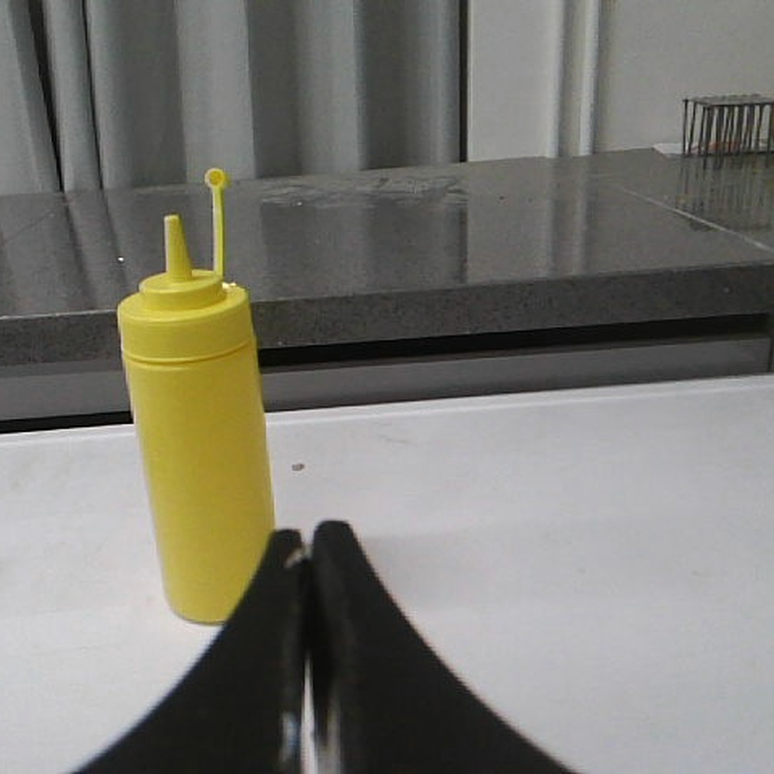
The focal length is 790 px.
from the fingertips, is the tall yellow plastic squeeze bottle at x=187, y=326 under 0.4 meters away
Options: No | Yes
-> Yes
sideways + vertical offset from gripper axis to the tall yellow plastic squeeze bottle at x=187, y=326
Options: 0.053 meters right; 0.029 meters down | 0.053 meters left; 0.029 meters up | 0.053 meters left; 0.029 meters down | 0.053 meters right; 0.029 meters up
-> 0.053 meters left; 0.029 meters down
